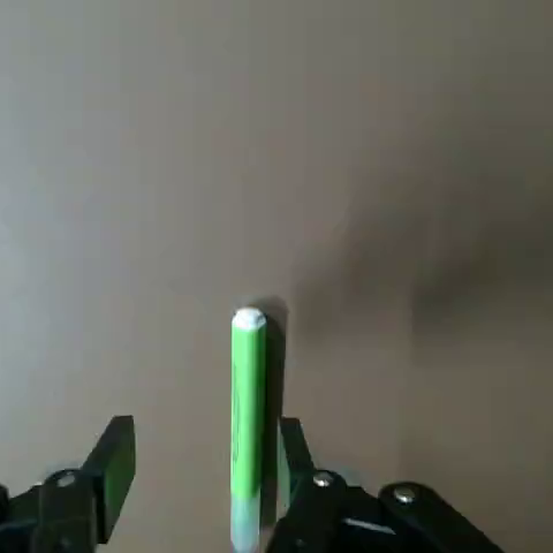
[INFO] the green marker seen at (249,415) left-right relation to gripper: right
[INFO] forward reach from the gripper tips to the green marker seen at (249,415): 5.4 cm
